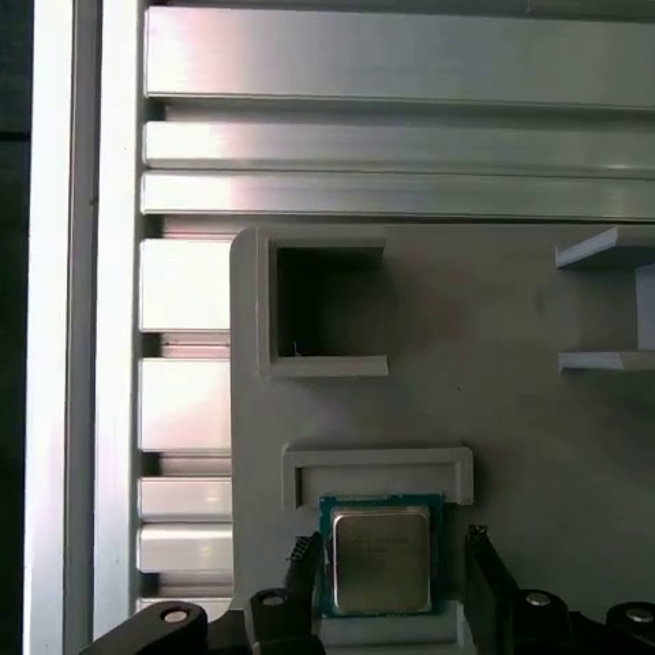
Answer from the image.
Prompt: What's the small square silver-topped cpu at (381, 573)'s width?
Response: Best guess: 3.0 cm.

